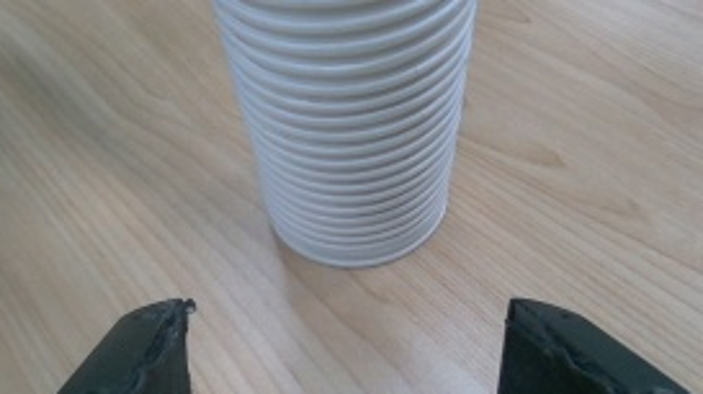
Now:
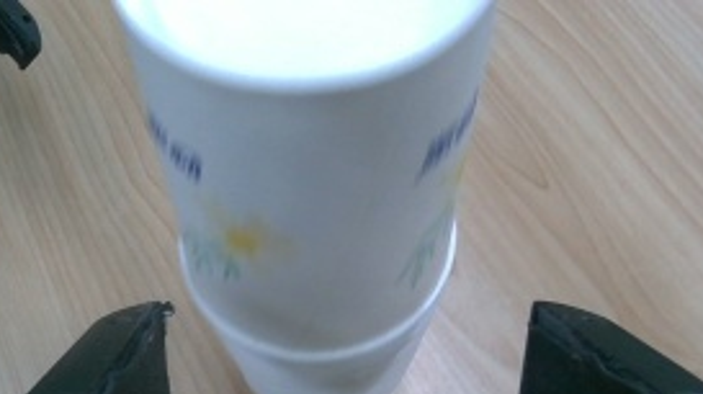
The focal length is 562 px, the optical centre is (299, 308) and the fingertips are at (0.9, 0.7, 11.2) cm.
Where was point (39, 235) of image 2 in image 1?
[32, 177]
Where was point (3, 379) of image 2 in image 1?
[18, 312]
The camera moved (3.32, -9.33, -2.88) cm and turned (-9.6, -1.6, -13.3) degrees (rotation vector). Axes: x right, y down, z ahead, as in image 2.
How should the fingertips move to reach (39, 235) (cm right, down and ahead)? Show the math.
Same point in image 1: (32, 177)
Lens distortion: small
Without the rotation = (32, 177) rotated by (9.6, 1.6, 13.3) degrees = (85, 15)
Disparity in y = 15 − 235 = -220 px
Pixels from centre = 15 − 308 = -293 px
Depth = (focal length × move down − pixels from centre × move ahead) / disparity = (562 × (-9.33) − (-293) × (-2.88)) / (-220) = (-5243.46 − 843.84) / (-220) = -6087.3 / (-220) = 27.7 cm
Right of the camera = (x − centre x) × depth / focal length = (39 − 299) × 27.7 / 562 = -12.8 cm
Down from the camera = (y − centre y) × depth / focal length = (235 − 308) × 27.7 / 562 = -3.6 cm
Offset = (right, down, depth) − fingertips = (-12.8, -3.6, 27.7) − (0.9, 0.7, 11.2) = (-13.7, -4.3, 16.5) cm
If I closed now, would that point be between the fingertips? no
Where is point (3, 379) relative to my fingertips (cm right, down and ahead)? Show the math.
Same point in image 1: (18, 312)
Lens distortion: small
Without the rotation = (18, 312) rotated by (9.6, 1.6, 13.3) degrees = (49, 154)
Disparity in y = 154 − 379 = -225 px
Pixels from centre = 154 − 308 = -154 px
Depth = (focal length × move down − pixels from centre × move ahead) / disparity = (562 × (-9.33) − (-154) × (-2.88)) / (-225) = (-5243.46 − 443.52) / (-225) = -5686.98 / (-225) = 25.3 cm
Right of the camera = (x − centre x) × depth / focal length = (3 − 299) × 25.3 / 562 = -13.3 cm
Down from the camera = (y − centre y) × depth / focal length = (379 − 308) × 25.3 / 562 = 3.2 cm
Offset = (right, down, depth) − fingertips = (-13.3, 3.2, 25.3) − (0.9, 0.7, 11.2) = (-14.2, 2.5, 14.1) cm
If I closed now, would that point be between the fingertips? no
